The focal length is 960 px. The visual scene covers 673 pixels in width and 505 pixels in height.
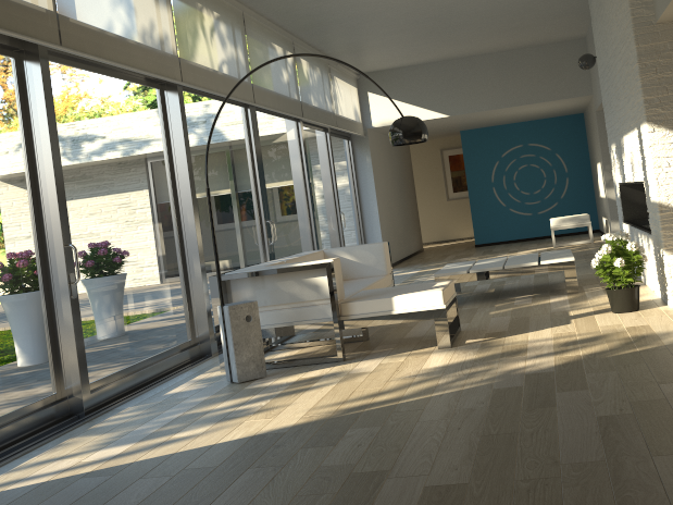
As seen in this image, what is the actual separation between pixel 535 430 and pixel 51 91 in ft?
11.2

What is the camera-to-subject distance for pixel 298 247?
1037 cm

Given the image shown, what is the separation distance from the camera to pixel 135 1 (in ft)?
21.7

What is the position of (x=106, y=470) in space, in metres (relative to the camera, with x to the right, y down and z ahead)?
(-0.96, 0.91, 4.15)

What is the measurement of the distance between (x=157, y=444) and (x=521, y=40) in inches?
407

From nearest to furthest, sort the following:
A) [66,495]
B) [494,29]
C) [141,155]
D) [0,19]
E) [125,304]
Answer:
1. [66,495]
2. [0,19]
3. [125,304]
4. [141,155]
5. [494,29]

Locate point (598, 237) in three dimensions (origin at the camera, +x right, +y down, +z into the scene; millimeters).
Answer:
(4330, -242, 15807)

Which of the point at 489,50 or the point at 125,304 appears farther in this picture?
the point at 489,50

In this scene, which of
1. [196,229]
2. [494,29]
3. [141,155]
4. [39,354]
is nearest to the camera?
[39,354]

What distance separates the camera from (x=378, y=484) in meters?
3.35

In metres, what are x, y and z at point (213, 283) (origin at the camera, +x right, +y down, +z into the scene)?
(-0.81, 0.20, 6.47)

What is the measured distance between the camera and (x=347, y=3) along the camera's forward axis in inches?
380

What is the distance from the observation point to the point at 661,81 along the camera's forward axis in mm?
6509

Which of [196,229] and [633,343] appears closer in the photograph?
[633,343]

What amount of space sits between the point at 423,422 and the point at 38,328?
2.39m

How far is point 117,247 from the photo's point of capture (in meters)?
6.30

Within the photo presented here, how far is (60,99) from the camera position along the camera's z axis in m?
5.75

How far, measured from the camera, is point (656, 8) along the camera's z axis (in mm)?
6365

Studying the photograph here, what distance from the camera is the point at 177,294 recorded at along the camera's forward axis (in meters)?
7.19

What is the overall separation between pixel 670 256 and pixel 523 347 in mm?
1511

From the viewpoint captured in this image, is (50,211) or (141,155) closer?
(50,211)

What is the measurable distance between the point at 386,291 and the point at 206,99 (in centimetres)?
250

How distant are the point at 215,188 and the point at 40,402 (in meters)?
3.02
